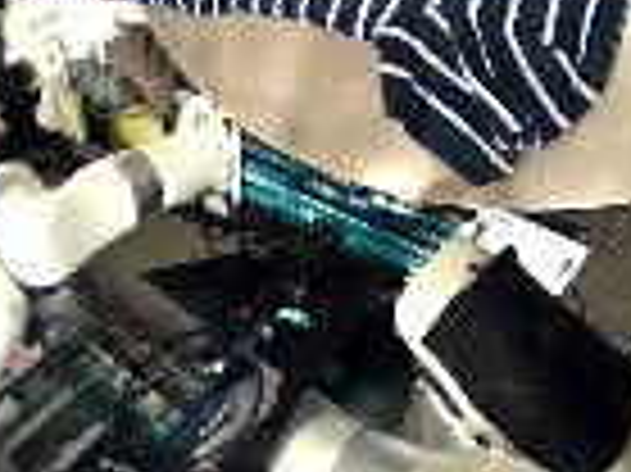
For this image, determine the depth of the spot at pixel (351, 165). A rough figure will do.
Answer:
About 334 millimeters
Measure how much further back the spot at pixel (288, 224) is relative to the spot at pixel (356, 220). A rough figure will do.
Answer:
About 71 millimeters
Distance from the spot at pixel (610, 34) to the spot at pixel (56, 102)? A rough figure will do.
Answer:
About 1759 millimeters
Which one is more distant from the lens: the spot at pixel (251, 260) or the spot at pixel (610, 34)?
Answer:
The spot at pixel (251, 260)
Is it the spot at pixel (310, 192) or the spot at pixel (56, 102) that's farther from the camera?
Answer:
The spot at pixel (56, 102)
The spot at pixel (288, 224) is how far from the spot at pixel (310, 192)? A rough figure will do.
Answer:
About 78 millimeters
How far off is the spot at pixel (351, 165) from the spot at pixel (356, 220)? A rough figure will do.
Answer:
About 130 millimeters
